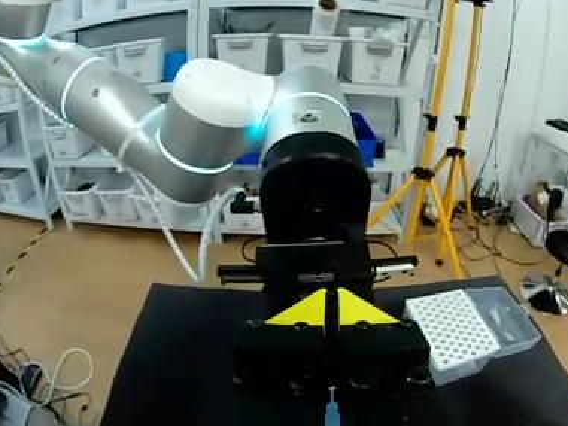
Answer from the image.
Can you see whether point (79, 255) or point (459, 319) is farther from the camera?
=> point (79, 255)
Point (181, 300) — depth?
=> about 0.52 m
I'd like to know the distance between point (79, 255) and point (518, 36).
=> about 3.44 m
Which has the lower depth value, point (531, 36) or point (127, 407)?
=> point (127, 407)
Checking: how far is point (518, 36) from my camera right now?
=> about 1.56 m
